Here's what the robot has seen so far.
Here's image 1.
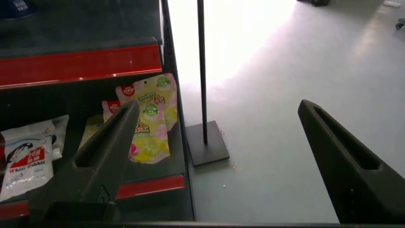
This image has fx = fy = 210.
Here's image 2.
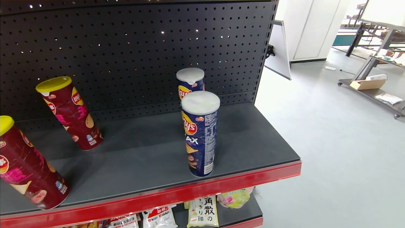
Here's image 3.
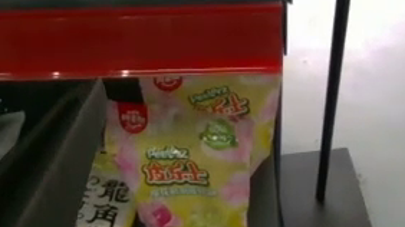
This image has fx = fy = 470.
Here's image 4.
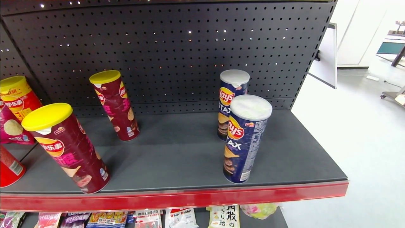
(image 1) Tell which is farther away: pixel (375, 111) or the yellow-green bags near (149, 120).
Pixel (375, 111)

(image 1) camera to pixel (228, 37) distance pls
Roughly 2.02 metres

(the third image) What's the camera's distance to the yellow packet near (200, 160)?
Roughly 0.51 metres

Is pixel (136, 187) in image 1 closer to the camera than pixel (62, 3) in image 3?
No

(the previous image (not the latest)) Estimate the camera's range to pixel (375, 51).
Roughly 1.49 metres

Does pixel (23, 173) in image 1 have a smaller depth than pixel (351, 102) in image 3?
Yes

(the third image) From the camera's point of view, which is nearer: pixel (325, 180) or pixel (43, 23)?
Pixel (43, 23)

